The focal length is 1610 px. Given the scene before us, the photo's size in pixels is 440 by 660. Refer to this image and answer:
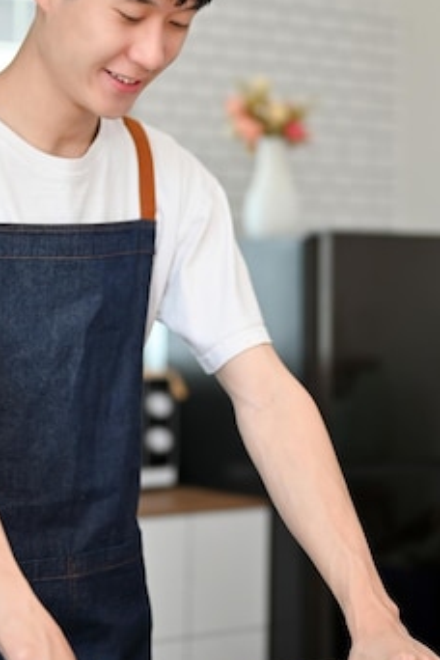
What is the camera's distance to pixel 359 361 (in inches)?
163

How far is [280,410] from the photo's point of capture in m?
2.02

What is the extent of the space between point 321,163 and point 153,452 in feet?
3.77

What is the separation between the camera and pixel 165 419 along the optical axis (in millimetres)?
4327

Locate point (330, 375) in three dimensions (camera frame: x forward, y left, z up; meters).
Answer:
(4.10, -0.28, -0.12)

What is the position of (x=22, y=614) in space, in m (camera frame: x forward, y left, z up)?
(1.44, 0.18, -0.25)

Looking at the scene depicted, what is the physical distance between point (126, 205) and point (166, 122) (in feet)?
8.34

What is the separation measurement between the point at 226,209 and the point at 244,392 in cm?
26

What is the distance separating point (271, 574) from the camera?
4279 mm

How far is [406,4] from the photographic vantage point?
513 cm

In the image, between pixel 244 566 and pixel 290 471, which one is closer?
pixel 290 471

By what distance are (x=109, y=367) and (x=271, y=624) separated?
2.39 m

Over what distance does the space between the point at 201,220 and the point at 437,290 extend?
2.19 m

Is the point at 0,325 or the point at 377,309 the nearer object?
the point at 0,325

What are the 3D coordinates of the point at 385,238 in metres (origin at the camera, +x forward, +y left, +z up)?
(4.14, -0.42, 0.24)

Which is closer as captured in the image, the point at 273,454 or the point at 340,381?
the point at 273,454

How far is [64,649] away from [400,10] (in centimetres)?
400

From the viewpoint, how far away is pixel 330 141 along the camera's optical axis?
4.99m

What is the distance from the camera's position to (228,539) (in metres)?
4.12

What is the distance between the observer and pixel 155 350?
15.2 feet

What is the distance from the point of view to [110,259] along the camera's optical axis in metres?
2.05
